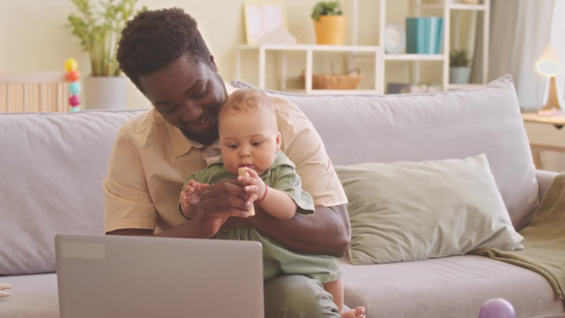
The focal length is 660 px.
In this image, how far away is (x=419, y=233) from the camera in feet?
6.30

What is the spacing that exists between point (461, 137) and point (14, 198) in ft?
4.65

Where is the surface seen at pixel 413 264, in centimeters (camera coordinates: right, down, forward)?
(38, 30, 189)

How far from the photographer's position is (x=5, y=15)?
3.91m

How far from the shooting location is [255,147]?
50.1 inches

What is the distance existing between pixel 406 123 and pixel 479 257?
502mm

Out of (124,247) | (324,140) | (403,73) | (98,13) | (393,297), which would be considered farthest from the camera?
(403,73)

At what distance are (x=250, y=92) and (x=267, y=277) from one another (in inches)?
14.5

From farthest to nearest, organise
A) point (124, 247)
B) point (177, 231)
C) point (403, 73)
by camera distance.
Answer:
point (403, 73)
point (177, 231)
point (124, 247)

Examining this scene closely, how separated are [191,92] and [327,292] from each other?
0.47 meters

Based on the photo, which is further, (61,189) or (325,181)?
(61,189)

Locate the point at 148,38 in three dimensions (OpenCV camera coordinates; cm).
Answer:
(-25, -23, 125)

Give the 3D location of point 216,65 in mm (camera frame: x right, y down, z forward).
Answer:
(-145, -204, 1438)

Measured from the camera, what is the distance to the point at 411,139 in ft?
7.17

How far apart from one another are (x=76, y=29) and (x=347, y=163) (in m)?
2.42

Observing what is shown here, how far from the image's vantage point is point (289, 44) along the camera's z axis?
167 inches

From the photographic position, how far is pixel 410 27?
4.55 meters

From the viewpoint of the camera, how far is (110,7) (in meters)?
3.88

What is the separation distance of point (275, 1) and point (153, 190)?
3.25m

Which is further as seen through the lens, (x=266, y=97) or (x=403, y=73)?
(x=403, y=73)

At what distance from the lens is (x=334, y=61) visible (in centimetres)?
474

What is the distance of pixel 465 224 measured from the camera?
1.96 meters
